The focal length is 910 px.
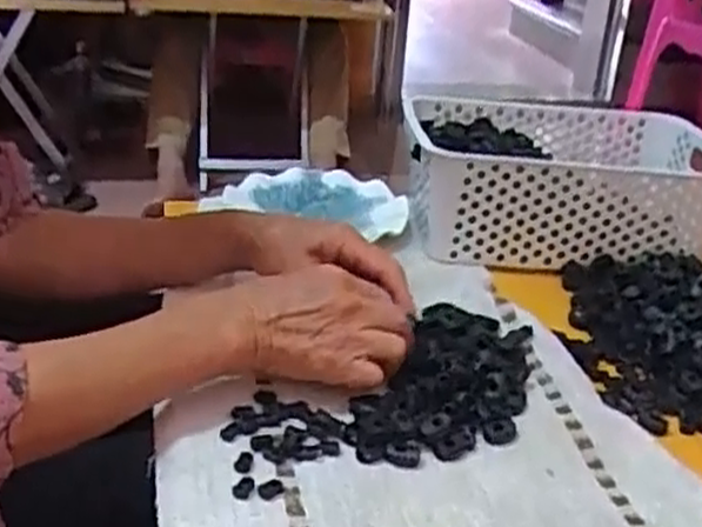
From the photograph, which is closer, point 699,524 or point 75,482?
point 699,524

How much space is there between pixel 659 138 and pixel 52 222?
0.64 meters

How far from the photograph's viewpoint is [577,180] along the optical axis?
81.8cm

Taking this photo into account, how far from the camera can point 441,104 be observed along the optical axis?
0.95 meters

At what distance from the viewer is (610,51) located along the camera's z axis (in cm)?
278.7

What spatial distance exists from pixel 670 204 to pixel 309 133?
1.43 meters

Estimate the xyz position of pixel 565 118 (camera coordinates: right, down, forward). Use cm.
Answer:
(22.8, -15.4, 97.1)

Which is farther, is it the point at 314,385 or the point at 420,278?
the point at 420,278

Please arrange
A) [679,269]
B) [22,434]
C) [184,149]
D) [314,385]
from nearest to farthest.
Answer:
1. [22,434]
2. [314,385]
3. [679,269]
4. [184,149]

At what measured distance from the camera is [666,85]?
2448mm

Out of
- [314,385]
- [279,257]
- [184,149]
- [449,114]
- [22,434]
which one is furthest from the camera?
[184,149]

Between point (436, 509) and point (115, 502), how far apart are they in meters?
0.26

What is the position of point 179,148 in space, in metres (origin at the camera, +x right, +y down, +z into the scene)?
(-0.363, -0.243, 1.915)

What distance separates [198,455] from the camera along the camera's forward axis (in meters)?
0.57

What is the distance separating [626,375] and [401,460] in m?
0.22

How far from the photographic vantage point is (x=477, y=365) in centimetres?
63.0

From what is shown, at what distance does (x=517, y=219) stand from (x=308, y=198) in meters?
0.20

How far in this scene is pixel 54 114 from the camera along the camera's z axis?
6.924 feet

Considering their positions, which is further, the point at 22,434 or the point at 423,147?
the point at 423,147

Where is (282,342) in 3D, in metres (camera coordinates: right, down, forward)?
(-0.045, 0.053, 0.604)

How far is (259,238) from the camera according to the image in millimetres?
705

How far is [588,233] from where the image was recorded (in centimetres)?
84.0

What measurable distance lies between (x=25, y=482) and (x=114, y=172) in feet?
4.94
